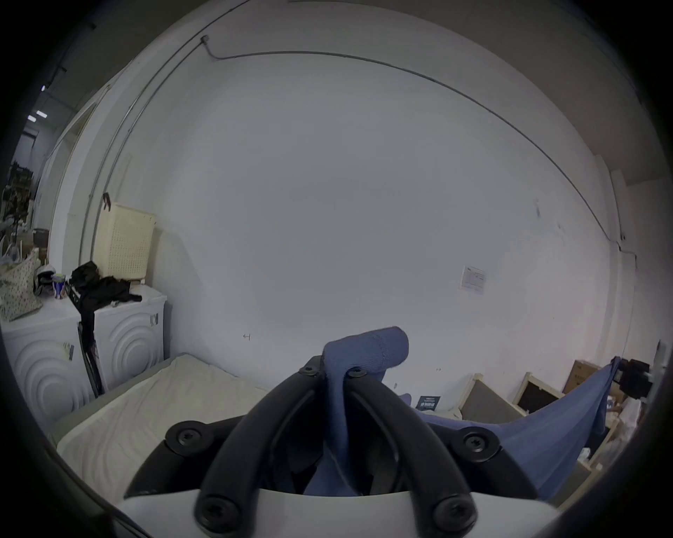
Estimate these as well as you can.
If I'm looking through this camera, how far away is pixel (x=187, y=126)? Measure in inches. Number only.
41.2
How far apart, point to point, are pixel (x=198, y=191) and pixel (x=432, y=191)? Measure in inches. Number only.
60.4
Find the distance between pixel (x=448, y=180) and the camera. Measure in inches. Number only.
43.7
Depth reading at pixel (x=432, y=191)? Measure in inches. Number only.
43.5
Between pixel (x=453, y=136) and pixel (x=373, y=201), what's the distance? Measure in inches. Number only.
36.0
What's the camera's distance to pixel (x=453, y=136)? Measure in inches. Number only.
43.8
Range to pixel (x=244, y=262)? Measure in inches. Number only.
42.7
